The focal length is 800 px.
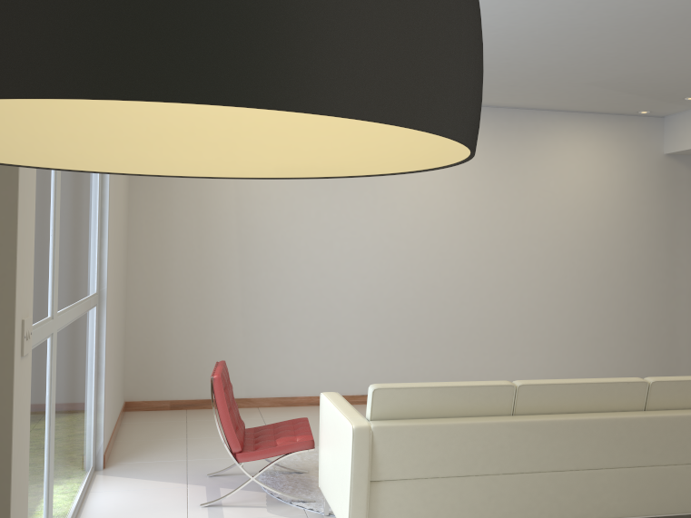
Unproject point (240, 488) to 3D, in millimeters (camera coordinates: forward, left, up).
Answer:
(5083, 653, -1428)

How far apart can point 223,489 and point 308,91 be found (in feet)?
17.1

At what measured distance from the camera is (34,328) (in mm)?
3399

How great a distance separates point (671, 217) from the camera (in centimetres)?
909

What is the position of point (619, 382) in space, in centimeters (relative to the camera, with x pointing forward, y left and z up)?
(432, -149, -67)

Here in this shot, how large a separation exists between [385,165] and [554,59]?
5921mm

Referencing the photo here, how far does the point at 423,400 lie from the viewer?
13.5 ft

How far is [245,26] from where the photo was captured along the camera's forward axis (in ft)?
1.72

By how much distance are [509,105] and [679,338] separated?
335 centimetres

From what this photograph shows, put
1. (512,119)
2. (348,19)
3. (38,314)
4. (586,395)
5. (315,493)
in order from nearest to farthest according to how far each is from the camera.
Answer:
1. (348,19)
2. (38,314)
3. (586,395)
4. (315,493)
5. (512,119)

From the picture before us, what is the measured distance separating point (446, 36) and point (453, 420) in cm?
367

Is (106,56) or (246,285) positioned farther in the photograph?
(246,285)

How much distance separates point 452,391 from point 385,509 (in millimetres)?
685

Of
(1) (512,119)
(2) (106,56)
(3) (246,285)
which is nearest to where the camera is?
(2) (106,56)

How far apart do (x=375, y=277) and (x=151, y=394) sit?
2519 millimetres

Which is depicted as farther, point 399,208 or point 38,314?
point 399,208

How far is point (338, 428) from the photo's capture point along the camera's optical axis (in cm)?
435

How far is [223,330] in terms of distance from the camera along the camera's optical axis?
8.12 m

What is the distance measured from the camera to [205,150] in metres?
1.09

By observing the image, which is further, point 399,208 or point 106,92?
point 399,208

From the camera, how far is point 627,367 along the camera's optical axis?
29.5ft

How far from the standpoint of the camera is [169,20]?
0.51 meters

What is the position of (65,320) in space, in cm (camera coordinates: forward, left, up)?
(424, 144, -32)
